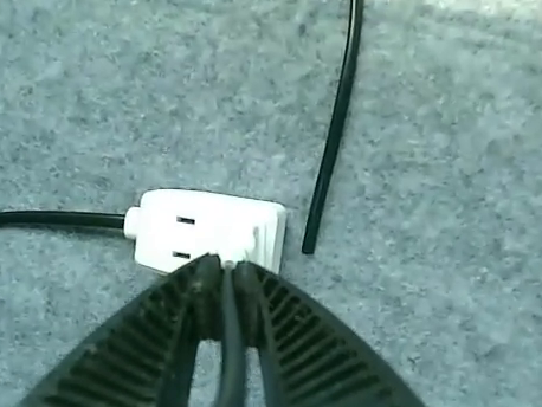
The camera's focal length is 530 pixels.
**What's the additional depth of the surface at (26, 176) compared with the surface at (456, 75)? Use a full sentence.**
From the camera, the surface at (26, 176) is more distant than the surface at (456, 75) by 0.034 m.

**How far off is the white outlet socket at pixel (208, 231) from whoever took this picture? Use a full sentence.**
The photo places the white outlet socket at pixel (208, 231) at a depth of 0.172 m.

**please estimate depth for the surface at (85, 282)
Use a full sentence.**
The distance between the lens and the surface at (85, 282) is 0.209 m.

**Say the depth of the surface at (417, 63). Use a full sentence.**
From the viewpoint of this photo, the surface at (417, 63) is 0.178 m away.

**How far away from the viewer does the surface at (144, 20) sit? Use a full sentence.**
Along the camera's viewing axis, the surface at (144, 20) is 0.195 m out.

**Tell me the distance from the viewpoint to the surface at (360, 14). Use a full sentence.**
Seen from the camera, the surface at (360, 14) lies at a depth of 0.178 m.

**Give the depth of the surface at (399, 19) relative to the camera. Use a full sentence.**
The surface at (399, 19) sits 0.178 m from the camera.

**How far do you reckon the white outlet socket at pixel (208, 231) is from the surface at (85, 282)? Use a full sentence.**
As the crow flies, the white outlet socket at pixel (208, 231) to the surface at (85, 282) is 0.067 m.

